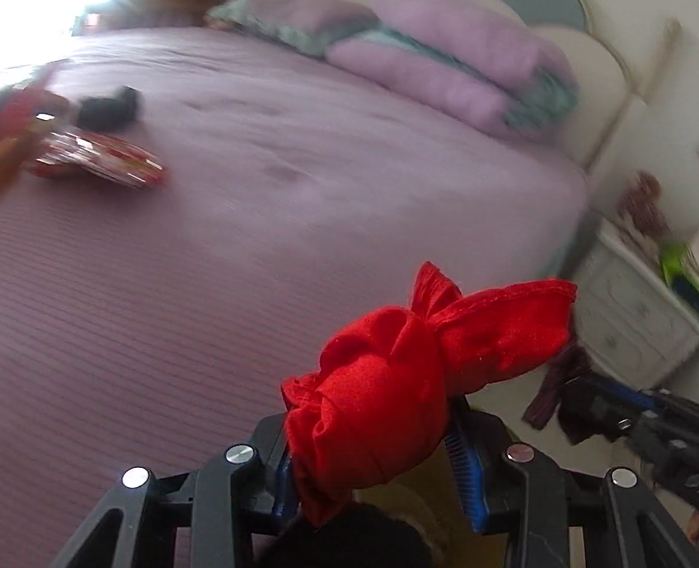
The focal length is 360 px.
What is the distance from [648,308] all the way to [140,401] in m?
1.11

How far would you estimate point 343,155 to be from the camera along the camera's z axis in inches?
14.26

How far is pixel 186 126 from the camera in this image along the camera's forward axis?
308mm

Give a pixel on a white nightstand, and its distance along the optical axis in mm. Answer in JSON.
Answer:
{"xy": [641, 309], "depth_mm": 768}

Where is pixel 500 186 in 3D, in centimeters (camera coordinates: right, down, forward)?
(21.5, -14.3, 47.6)

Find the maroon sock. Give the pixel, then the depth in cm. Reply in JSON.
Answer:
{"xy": [553, 386], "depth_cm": 16.4}

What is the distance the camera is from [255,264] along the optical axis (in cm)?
19.3

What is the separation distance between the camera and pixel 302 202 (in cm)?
26.1

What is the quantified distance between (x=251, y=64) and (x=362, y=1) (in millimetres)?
961

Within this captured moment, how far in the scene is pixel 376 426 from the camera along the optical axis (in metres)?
0.08

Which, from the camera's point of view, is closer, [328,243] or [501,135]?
[328,243]

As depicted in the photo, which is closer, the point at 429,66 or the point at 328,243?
the point at 328,243

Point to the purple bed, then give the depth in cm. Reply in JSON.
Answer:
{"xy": [201, 257], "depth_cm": 18.2}

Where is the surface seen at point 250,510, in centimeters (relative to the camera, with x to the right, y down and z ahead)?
(-2.2, 4.7, 6.3)

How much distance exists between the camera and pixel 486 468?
70 mm

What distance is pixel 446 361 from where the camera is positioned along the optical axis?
86 mm

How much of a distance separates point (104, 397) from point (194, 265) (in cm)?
8.5

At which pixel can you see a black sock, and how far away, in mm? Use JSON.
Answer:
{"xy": [108, 108], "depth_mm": 241}

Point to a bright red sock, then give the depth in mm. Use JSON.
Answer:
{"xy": [413, 373], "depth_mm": 86}

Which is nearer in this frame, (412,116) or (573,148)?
(412,116)

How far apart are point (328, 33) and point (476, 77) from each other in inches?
21.84

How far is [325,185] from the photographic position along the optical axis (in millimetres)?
295
